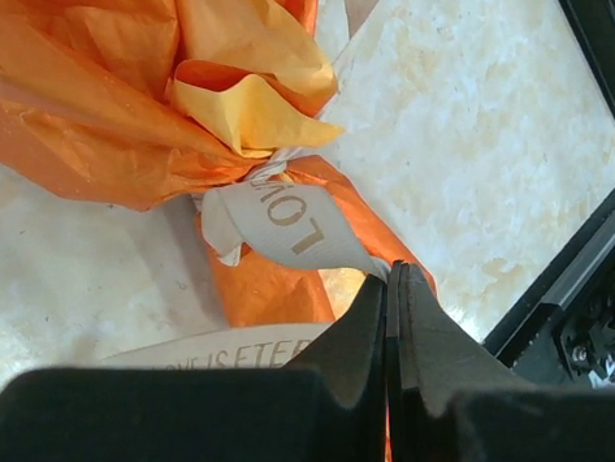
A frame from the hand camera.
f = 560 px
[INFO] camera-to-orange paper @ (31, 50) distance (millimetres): 155
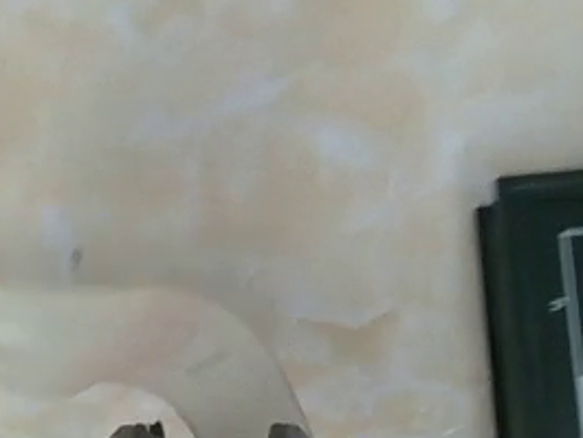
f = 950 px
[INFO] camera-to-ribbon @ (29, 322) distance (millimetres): 281
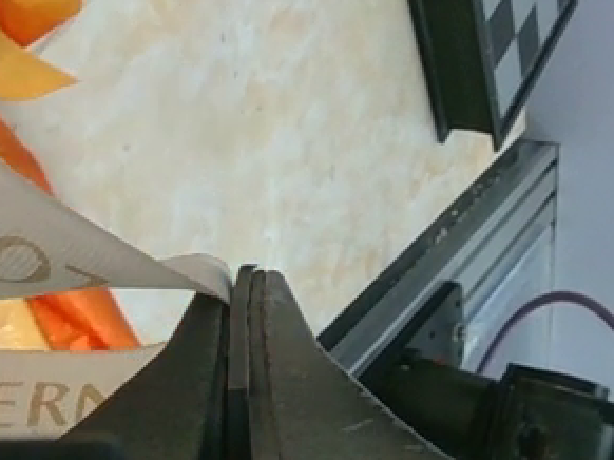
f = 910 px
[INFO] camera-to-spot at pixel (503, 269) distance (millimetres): 728
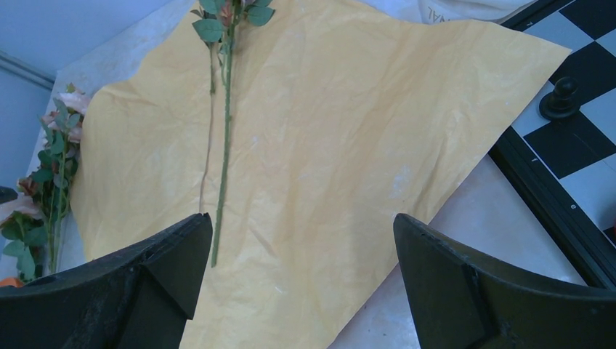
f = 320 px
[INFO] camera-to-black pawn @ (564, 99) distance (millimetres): 189
